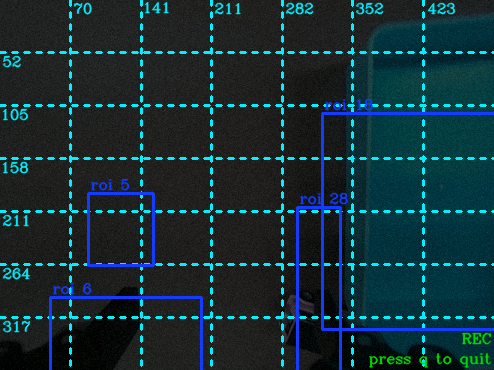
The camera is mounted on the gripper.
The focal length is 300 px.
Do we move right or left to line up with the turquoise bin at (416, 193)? Right
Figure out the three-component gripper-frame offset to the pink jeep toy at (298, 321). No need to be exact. 66 mm right, 104 mm down, 146 mm forward
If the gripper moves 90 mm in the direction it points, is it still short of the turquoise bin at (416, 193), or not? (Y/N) Y
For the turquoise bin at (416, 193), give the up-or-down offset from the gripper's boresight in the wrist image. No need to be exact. 30 mm up
